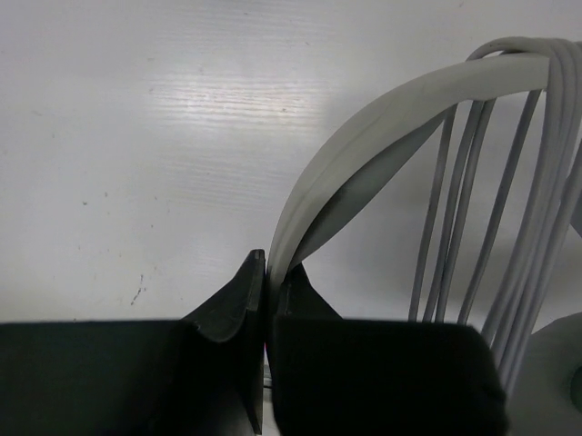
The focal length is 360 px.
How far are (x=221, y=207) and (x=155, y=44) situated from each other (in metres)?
0.150

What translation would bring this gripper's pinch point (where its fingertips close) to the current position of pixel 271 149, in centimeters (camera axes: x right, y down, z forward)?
(-1.1, -8.0, 16.5)

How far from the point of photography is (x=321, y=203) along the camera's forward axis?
0.100 metres

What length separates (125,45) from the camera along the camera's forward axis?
0.304m

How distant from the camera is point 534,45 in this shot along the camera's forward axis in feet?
0.322

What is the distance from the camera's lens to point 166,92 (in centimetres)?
31.2

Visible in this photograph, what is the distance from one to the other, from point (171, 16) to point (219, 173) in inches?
5.33

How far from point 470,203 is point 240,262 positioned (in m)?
0.216

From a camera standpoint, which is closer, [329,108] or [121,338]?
[121,338]

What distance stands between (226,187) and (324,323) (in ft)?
0.993

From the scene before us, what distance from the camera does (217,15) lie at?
0.290 metres

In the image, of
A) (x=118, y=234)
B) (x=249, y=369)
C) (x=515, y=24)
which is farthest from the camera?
(x=118, y=234)

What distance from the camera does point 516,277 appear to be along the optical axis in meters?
0.113

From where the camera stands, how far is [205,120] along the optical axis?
1.032 feet

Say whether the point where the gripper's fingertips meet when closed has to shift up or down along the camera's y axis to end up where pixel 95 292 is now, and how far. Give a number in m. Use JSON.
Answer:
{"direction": "down", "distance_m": 0.059}

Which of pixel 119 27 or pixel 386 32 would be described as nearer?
pixel 386 32

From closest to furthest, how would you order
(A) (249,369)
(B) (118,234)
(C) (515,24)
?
(A) (249,369) < (C) (515,24) < (B) (118,234)

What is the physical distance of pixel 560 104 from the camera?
98 millimetres

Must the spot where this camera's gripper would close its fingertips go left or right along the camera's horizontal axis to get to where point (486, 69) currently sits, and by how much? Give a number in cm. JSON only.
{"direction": "right", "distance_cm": 6.0}

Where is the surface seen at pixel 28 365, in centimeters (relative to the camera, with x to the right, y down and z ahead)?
(-2.4, 1.3, 3.3)

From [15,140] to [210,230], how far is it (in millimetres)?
208

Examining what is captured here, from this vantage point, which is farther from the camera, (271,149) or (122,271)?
(122,271)

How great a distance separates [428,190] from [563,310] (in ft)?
0.556

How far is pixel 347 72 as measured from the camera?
290mm

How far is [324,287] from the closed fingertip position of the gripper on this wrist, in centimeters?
20.5

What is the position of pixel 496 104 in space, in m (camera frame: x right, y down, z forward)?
(0.165, -0.094, 0.284)

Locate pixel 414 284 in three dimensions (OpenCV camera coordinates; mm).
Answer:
(114, 59, 330)
